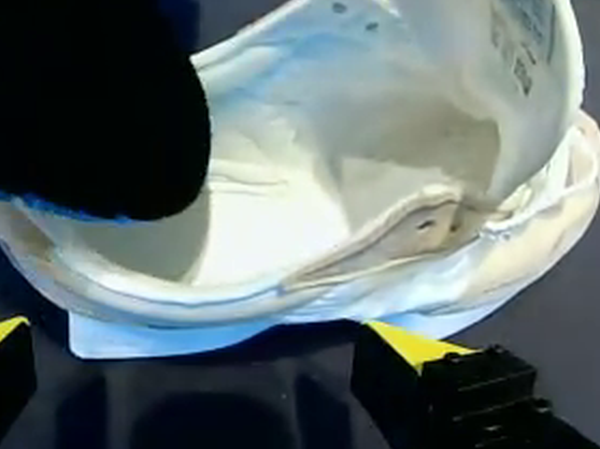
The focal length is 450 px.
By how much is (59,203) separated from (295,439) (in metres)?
0.154

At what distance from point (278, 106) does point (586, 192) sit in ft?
0.489

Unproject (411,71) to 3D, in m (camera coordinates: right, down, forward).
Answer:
(0.038, -0.048, 0.140)

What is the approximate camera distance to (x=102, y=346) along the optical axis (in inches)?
6.78

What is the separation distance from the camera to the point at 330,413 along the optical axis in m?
0.191

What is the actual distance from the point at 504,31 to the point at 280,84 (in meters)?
0.082

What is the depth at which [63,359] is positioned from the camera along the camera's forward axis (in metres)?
0.177

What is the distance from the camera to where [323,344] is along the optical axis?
0.202m

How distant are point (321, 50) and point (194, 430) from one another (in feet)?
0.522

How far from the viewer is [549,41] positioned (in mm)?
76

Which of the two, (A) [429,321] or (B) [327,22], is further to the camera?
(A) [429,321]

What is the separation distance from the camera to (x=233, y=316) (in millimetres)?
121

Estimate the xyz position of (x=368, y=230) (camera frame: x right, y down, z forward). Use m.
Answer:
(0.016, 0.002, 0.105)

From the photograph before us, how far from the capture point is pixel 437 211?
108 mm

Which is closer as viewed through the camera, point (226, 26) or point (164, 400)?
point (164, 400)

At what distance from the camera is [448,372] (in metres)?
0.089

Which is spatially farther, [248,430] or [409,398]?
[248,430]

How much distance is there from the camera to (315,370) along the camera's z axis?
0.197 m

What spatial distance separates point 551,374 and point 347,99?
7.41 inches

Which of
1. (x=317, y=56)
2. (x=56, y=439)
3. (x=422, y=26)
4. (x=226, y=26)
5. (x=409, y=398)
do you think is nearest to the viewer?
(x=409, y=398)

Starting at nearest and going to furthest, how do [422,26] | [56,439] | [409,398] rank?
[409,398] → [422,26] → [56,439]

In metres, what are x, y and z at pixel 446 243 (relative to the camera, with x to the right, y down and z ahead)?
(0.041, 0.006, 0.122)

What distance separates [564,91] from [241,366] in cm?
16.4
